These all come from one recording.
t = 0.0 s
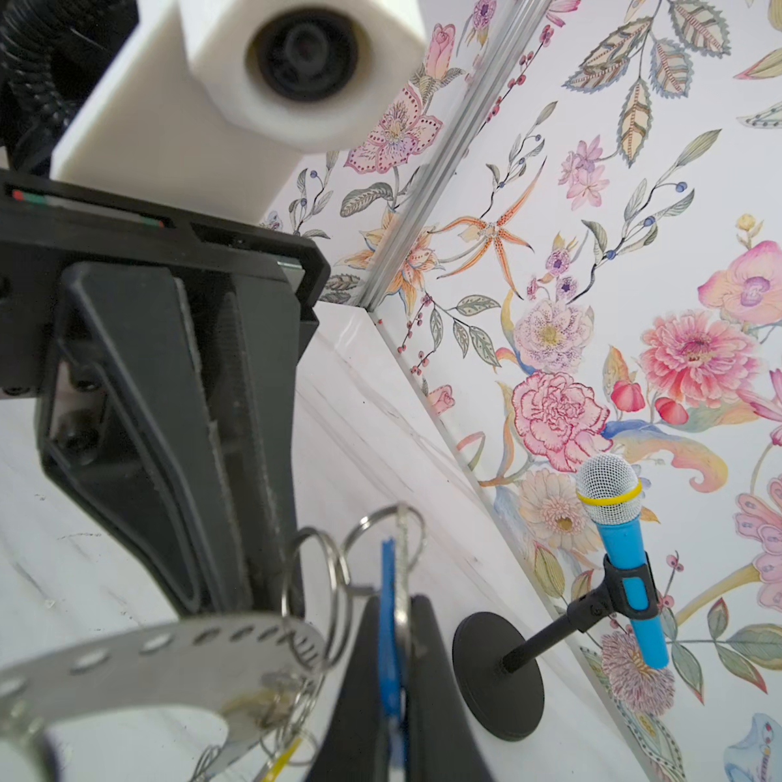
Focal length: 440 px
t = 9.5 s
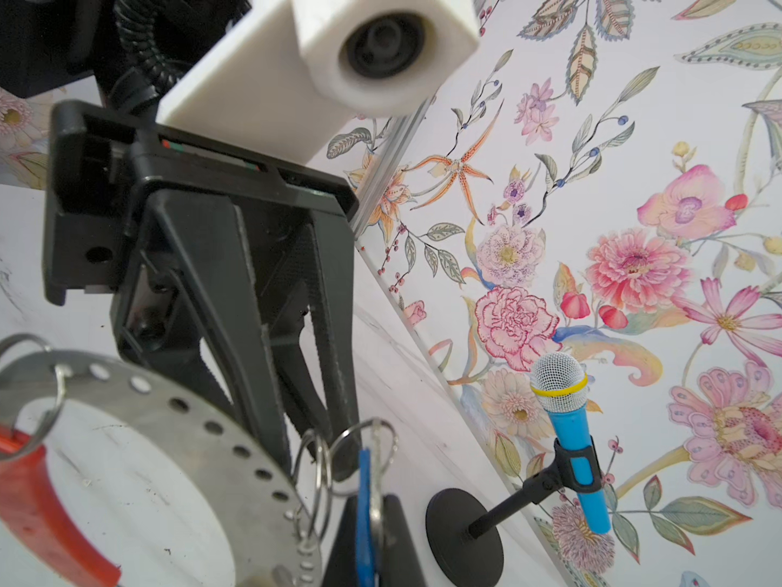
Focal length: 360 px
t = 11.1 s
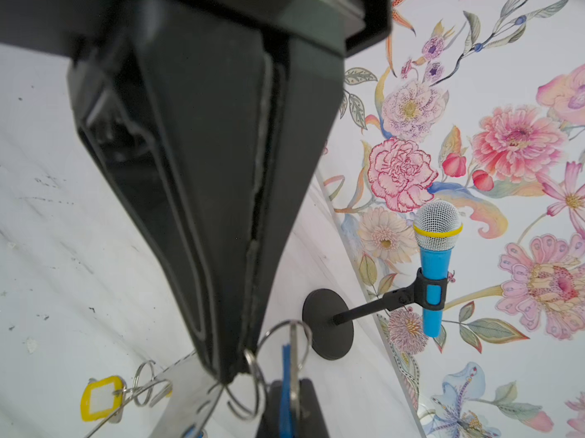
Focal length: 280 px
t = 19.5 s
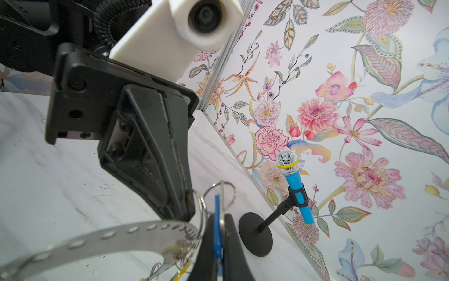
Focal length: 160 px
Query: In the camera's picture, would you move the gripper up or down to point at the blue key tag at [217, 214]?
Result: up
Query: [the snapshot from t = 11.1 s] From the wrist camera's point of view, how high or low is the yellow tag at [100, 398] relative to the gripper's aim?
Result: down by 17 cm
